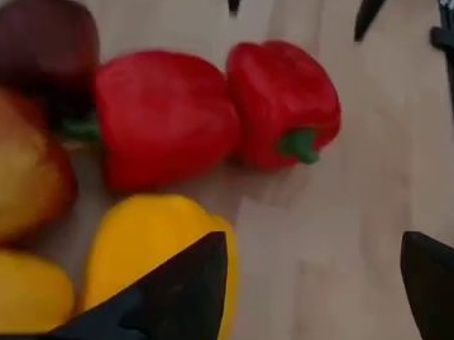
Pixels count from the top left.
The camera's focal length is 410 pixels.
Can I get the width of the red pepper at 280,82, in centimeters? 6.2 centimeters.
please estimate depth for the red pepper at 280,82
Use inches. 9.5 inches.
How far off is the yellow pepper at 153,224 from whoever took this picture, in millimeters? 184 millimeters.
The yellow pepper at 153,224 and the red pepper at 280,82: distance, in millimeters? 112 millimeters.
